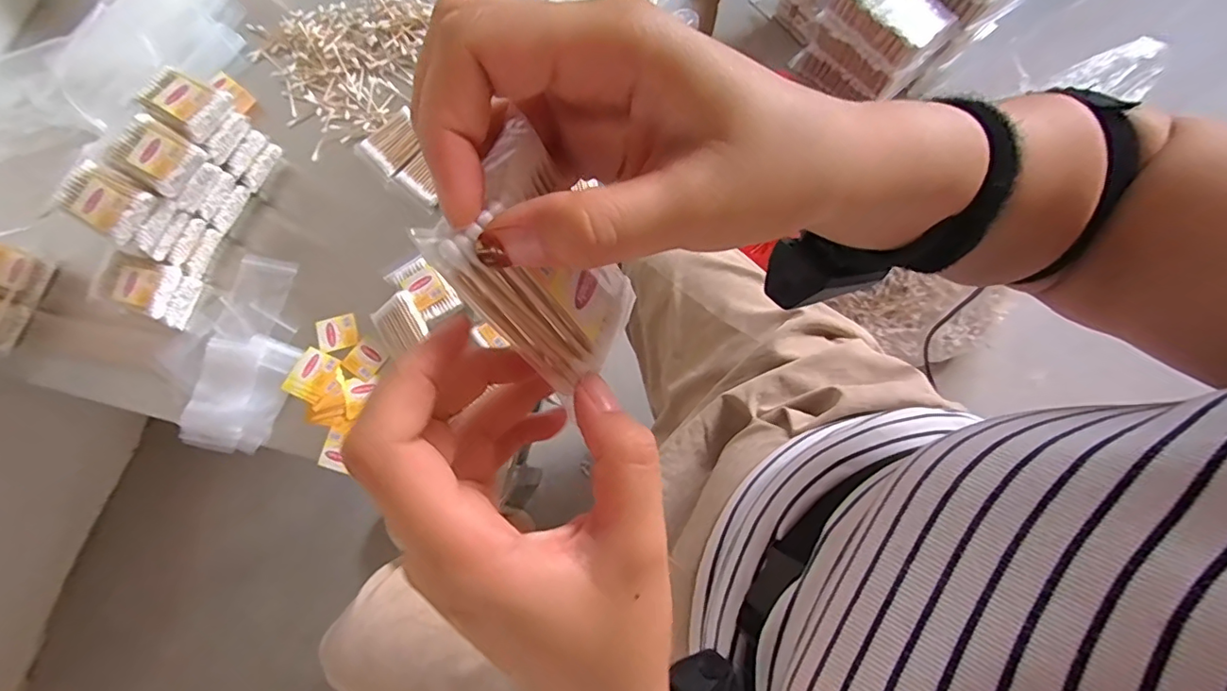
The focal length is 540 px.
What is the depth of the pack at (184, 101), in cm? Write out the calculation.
Opposite edges: (152, 80), (219, 125)
True size ≈ 8.4 cm
Apparent size = √((219 - 152)² + (125 - 80)²) = 81 px
Distance from the camera = focal length × true size / apparent size = 540 × 8.4 / 81 = 56.0 cm
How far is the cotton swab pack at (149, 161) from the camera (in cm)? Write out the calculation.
Opposite edges: (116, 135), (188, 180)
True size ≈ 8.5 cm
Apparent size = √((188 - 116)² + (180 - 135)²) = 85 px
Distance from the camera = focal length × true size / apparent size = 540 × 8.5 / 85 = 54.0 cm
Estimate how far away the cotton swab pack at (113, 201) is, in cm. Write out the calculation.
Opposite edges: (66, 175), (141, 223)
True size ≈ 8.7 cm
Apparent size = √((141 - 66)² + (223 - 175)²) = 89 px
Distance from the camera = focal length × true size / apparent size = 540 × 8.7 / 89 = 52.8 cm
